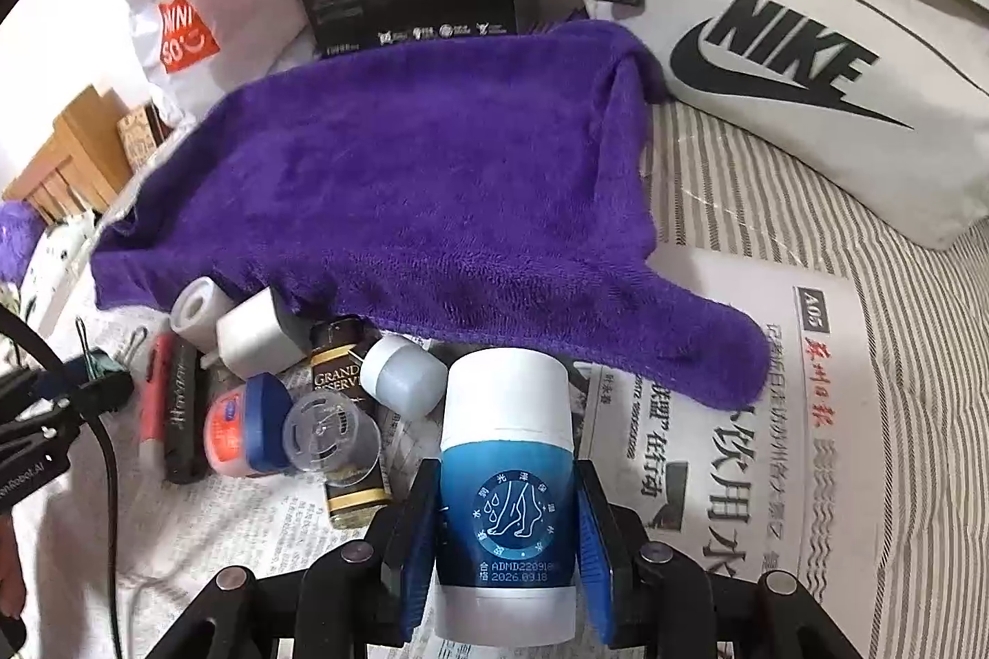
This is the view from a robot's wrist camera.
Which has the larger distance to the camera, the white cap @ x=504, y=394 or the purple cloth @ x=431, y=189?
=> purple cloth
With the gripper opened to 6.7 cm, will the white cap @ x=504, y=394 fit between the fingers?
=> yes
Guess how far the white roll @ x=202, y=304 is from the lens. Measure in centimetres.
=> 15.0
